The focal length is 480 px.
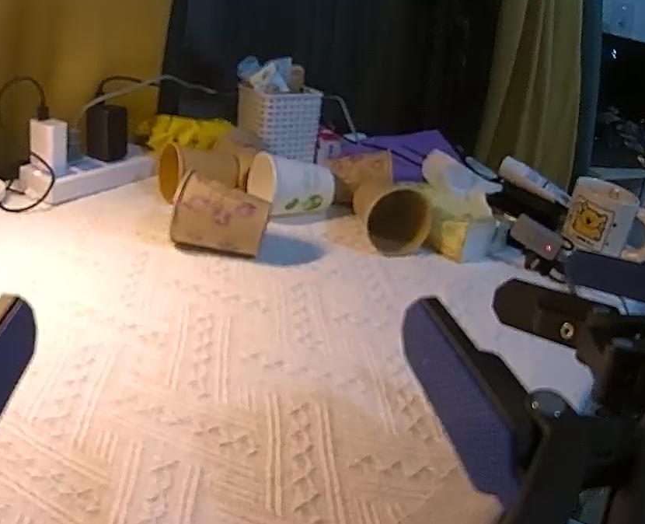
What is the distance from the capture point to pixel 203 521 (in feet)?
0.67

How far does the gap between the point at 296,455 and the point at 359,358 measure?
10.4 centimetres

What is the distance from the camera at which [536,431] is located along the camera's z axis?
7.9 centimetres

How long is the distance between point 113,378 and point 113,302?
85mm

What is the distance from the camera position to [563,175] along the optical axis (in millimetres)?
1143

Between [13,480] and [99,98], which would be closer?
[13,480]

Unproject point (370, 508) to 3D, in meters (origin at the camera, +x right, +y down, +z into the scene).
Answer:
(0.031, 0.132, 0.230)

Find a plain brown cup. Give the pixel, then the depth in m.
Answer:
(394, 218), 0.522 m

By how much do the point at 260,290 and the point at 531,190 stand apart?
0.43 meters

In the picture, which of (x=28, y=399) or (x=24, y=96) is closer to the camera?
(x=28, y=399)

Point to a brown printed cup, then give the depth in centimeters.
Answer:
(219, 220), 41.6 centimeters

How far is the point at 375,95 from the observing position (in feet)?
4.04

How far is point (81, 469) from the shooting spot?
207 mm

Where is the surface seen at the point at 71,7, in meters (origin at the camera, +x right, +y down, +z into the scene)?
(-0.283, -0.291, 0.438)

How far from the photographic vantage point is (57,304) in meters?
0.32

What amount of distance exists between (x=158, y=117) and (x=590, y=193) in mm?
583

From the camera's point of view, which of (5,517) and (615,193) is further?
(615,193)

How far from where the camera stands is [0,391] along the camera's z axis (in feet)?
0.28

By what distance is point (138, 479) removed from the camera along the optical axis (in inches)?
8.43
